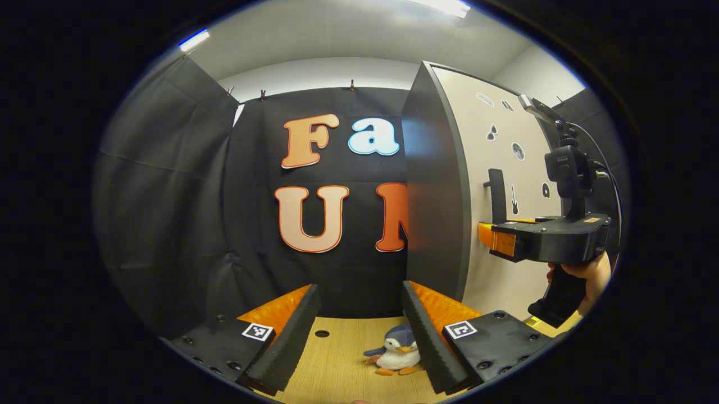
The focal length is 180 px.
the surface at x=295, y=148 camera range:
76.4 cm.
the surface at x=354, y=190 depth from viewpoint:
73.3 cm.
the surface at x=474, y=140 observed depth:
27.0 cm.
closer to camera (the surface at x=428, y=128 vs the surface at x=371, y=179):
The surface at x=428, y=128.
the surface at x=476, y=161 distance to camera:
26.7 cm.
distance camera to the surface at x=498, y=176:
21.5 cm.
distance between the surface at x=295, y=148 and the surface at x=428, y=128:
60.3 cm.
